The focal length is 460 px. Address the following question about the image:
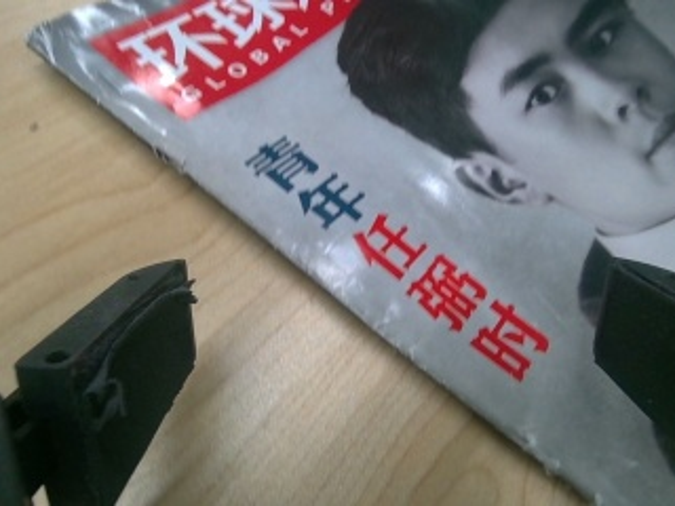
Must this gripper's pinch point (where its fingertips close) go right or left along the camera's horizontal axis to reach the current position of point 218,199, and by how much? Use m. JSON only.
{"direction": "left", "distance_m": 0.044}

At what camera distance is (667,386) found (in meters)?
0.07

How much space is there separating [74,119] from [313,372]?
0.11 m

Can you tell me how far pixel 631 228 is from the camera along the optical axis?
135 mm

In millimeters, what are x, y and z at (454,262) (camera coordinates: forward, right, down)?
(125, 32, 3)

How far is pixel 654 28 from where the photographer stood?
0.618 feet

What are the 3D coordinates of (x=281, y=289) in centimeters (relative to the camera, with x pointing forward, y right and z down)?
(12.2, -1.5, 1.0)

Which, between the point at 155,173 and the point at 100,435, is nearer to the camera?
the point at 100,435

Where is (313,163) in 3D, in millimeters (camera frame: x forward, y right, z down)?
(136, -7, -27)

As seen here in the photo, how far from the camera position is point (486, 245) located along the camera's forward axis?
0.13 meters

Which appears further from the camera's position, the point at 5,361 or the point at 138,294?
the point at 5,361

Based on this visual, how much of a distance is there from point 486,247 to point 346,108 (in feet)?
0.21

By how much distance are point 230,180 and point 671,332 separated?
0.350 ft

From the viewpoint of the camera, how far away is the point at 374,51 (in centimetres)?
16.5

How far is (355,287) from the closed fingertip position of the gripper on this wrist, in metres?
0.008

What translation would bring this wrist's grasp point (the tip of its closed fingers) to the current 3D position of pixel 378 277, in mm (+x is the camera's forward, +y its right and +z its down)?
(6, -1, -1)

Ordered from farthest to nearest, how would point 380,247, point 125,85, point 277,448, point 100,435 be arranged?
point 125,85 → point 380,247 → point 277,448 → point 100,435

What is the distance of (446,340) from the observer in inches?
4.42

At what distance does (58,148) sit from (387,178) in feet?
0.33

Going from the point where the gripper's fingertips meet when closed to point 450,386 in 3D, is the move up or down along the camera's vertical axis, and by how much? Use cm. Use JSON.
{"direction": "down", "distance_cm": 2.4}

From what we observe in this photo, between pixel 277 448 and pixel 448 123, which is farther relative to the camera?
pixel 448 123

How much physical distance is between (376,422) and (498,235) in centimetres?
6.3

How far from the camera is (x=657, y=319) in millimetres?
73

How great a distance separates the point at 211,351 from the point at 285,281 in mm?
26

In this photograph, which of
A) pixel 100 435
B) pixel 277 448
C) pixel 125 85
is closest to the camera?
pixel 100 435

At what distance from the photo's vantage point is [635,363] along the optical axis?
0.257 ft

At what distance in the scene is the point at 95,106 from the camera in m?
0.15
